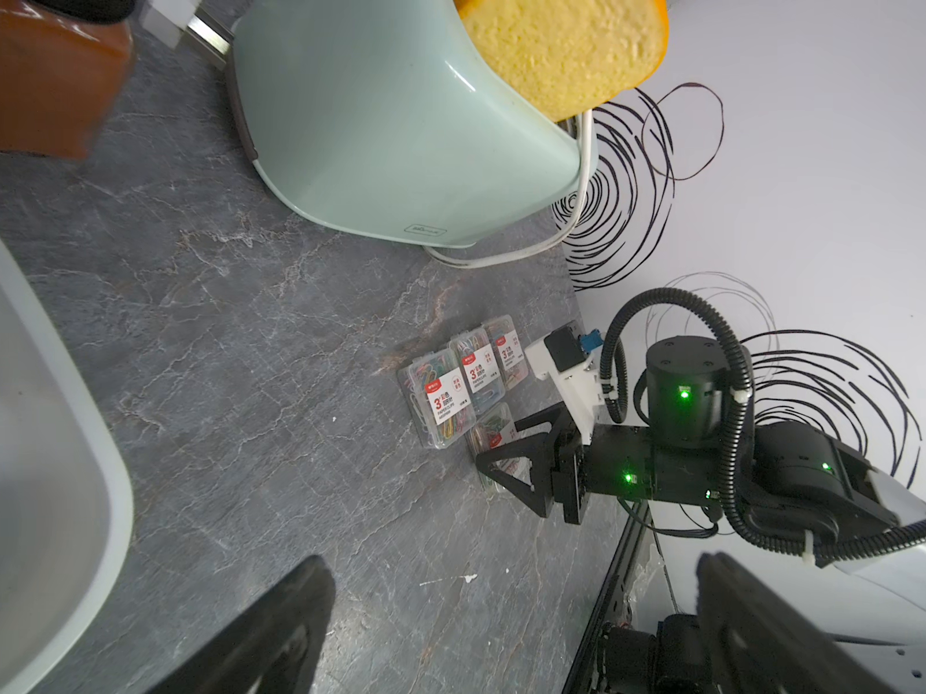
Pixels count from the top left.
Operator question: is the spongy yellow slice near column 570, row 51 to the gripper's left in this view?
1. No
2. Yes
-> 1
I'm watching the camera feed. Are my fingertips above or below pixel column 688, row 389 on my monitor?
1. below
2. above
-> 1
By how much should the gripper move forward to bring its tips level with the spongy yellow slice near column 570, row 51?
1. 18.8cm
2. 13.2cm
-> 1
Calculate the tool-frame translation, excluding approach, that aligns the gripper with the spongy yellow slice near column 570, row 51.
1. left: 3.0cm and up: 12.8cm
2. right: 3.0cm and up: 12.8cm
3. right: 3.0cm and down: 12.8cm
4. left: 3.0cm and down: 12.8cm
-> 2
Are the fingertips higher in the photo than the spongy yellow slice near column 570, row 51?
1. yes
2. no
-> 2
